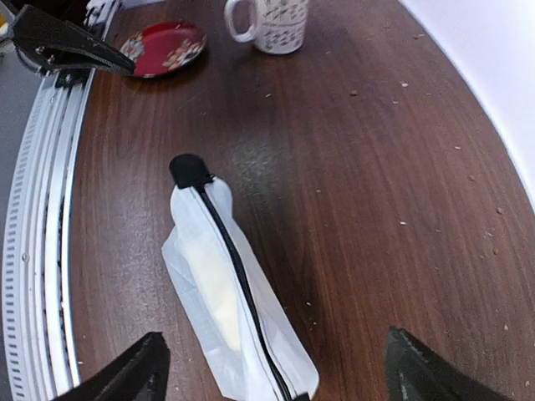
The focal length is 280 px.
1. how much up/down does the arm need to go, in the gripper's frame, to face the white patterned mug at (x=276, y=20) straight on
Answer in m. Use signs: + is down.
-0.182
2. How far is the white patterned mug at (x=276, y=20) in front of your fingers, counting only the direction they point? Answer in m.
0.370
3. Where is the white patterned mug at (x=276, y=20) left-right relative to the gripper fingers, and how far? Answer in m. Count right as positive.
+0.004
